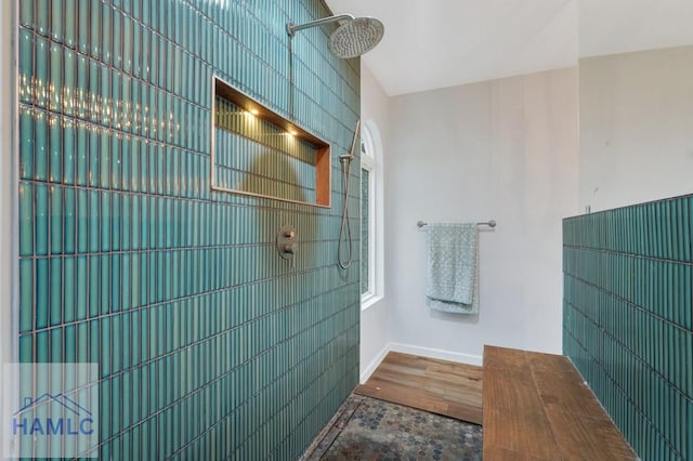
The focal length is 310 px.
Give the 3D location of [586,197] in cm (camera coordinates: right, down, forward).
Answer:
(176, -24, 224)

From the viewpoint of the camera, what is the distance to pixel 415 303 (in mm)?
3184

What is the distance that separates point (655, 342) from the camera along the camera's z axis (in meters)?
0.72

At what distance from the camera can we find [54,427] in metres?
0.68

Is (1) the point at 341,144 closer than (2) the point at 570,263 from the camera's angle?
No

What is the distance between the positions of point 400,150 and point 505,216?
47.9 inches

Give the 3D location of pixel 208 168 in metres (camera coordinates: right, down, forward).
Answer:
(-0.48, -0.22, 1.07)

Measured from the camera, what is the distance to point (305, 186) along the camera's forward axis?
1.77 m

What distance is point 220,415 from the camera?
1129 mm

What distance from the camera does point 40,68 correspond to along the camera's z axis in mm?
648

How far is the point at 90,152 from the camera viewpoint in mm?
733

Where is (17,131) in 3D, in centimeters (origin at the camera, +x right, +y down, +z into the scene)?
(-66, -20, 61)

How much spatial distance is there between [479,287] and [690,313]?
245 cm

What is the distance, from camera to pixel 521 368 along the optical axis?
135 centimetres

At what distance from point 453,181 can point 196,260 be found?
2587mm

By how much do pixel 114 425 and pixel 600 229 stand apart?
162cm

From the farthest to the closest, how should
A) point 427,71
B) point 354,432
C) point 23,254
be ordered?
point 427,71 → point 354,432 → point 23,254

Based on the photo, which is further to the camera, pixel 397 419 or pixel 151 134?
pixel 397 419

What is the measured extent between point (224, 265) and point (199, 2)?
0.91 meters

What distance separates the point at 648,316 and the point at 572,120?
2454 mm

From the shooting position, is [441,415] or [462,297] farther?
[462,297]

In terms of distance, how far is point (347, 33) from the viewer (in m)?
1.43

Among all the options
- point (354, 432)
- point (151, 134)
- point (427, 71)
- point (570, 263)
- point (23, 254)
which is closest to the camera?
point (23, 254)
